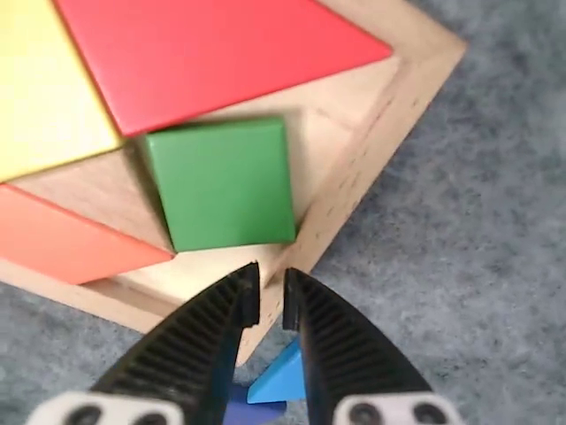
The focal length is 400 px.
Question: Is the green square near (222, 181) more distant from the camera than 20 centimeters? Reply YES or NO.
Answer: NO

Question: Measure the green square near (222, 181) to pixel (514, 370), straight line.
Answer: Best guess: 12.9 centimeters.

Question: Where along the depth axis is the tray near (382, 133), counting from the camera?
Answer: Depth: 10.1 centimeters.

